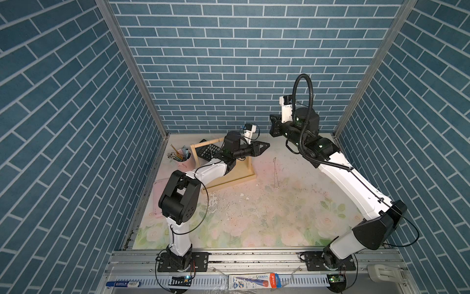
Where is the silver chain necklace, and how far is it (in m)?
(276, 182), 0.999 m
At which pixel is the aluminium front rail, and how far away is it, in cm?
(131, 264), 76.6 cm
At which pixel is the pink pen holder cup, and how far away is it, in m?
(184, 159), 0.944 m
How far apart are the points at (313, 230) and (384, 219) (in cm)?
49.0
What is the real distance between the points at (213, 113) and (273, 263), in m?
0.866
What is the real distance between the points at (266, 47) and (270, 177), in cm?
66.1
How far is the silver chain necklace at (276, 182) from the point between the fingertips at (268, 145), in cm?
26.1
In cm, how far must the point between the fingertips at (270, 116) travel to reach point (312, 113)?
22.1
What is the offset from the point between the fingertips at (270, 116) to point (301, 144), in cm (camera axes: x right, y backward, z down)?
6.6, 18.9, 12.0
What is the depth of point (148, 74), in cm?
94.7
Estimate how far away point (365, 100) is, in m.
0.989
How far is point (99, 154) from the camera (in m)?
0.701
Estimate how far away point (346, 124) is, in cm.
117.3
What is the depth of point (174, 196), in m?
0.528
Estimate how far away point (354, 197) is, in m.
0.468
